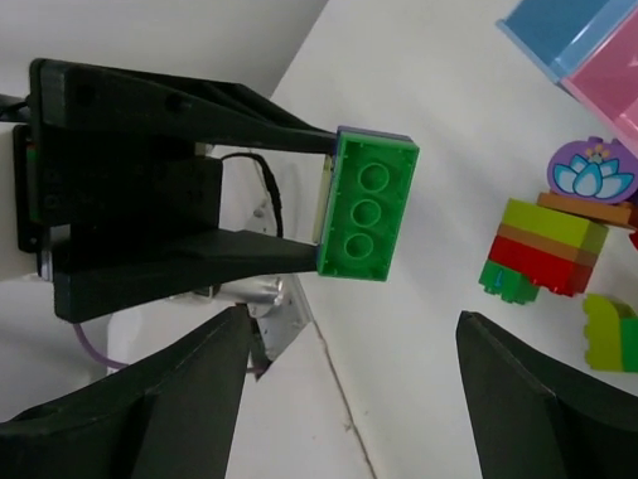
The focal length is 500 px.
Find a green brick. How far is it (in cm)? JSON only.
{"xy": [373, 161], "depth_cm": 20.1}
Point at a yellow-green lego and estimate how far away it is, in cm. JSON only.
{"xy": [575, 231], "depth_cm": 32.1}
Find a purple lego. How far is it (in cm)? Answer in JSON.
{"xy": [595, 170], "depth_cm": 31.7}
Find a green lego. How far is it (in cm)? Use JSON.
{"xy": [499, 280], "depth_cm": 35.8}
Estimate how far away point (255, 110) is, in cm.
24.4
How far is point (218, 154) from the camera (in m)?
0.80
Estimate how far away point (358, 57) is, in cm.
57.8
